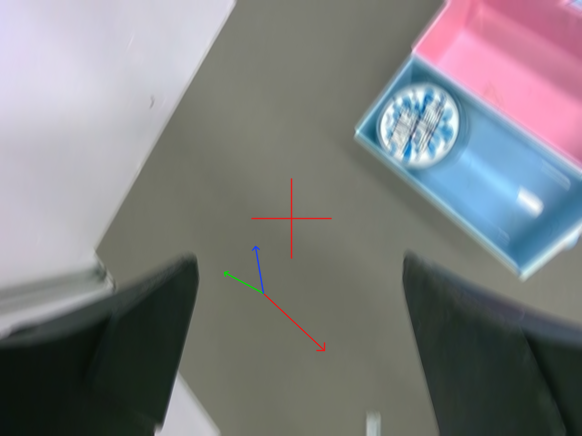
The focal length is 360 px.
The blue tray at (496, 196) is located 241 millimetres from the end effector's fingertips.
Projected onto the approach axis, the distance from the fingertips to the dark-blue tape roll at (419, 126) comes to 147 millimetres.
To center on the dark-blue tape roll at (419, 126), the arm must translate right.
